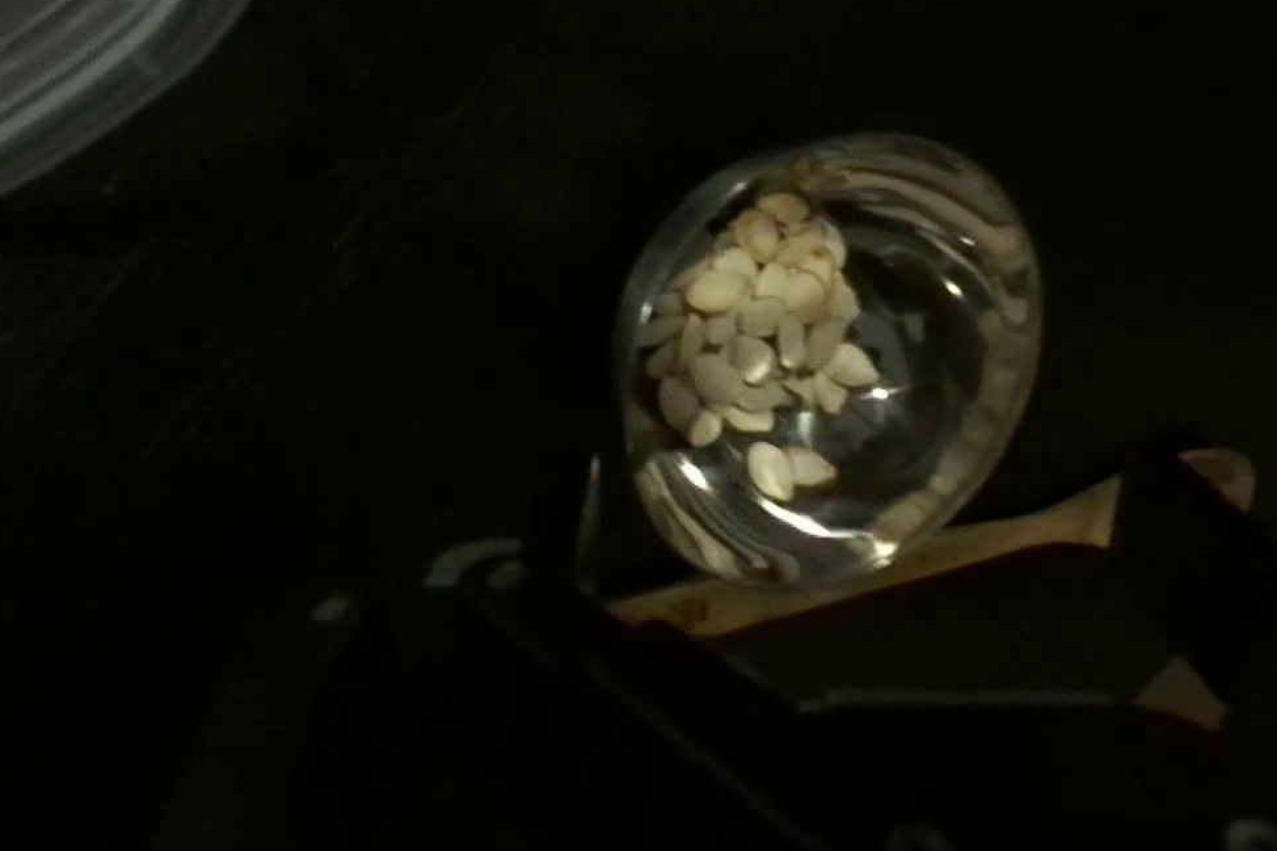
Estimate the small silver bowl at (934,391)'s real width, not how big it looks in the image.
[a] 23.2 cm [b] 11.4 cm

b

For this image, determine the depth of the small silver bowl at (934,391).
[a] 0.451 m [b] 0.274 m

b

